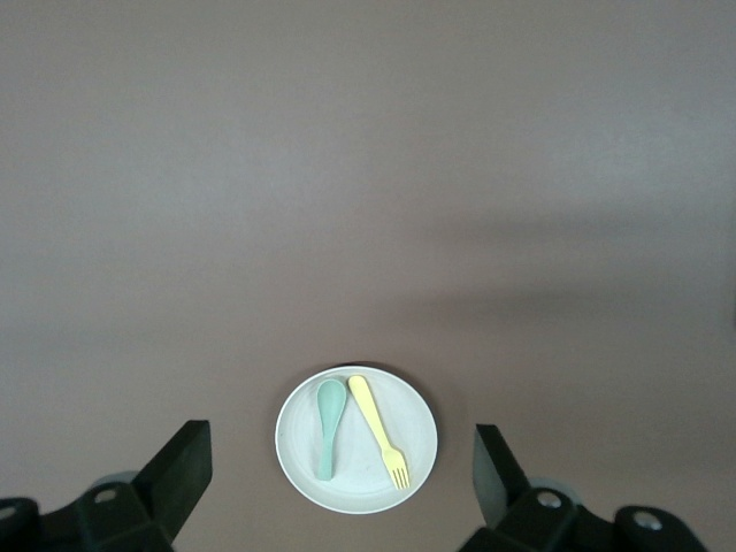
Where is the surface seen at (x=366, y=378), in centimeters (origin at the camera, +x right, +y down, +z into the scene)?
(-0.7, 12.2, 55.4)

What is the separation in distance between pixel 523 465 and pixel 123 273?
0.56m

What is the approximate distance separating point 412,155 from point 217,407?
39.5 centimetres

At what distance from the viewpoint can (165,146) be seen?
1.688 ft

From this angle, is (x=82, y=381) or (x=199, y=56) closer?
(x=199, y=56)

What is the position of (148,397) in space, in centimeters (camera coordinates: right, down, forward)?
(-28.6, 14.9, 56.8)

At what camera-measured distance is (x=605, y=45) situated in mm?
483

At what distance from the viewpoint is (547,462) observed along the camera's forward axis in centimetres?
56.5

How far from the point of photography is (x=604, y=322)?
53.4 centimetres

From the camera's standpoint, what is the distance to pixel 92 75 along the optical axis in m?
0.50

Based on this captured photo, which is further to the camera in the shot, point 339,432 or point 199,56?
point 339,432

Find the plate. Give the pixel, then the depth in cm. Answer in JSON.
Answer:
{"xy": [414, 426], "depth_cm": 56.2}

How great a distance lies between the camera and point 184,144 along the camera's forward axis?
514 millimetres

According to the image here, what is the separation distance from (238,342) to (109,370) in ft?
0.57

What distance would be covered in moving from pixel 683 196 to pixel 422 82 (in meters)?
0.33

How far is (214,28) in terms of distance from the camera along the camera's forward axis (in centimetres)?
49.1

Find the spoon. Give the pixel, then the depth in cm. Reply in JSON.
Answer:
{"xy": [328, 419], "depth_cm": 55.3}

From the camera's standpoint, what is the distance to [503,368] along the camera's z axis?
0.55 metres

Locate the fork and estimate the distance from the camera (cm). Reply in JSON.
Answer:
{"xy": [377, 430], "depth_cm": 55.8}

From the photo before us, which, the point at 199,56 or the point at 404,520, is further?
the point at 404,520
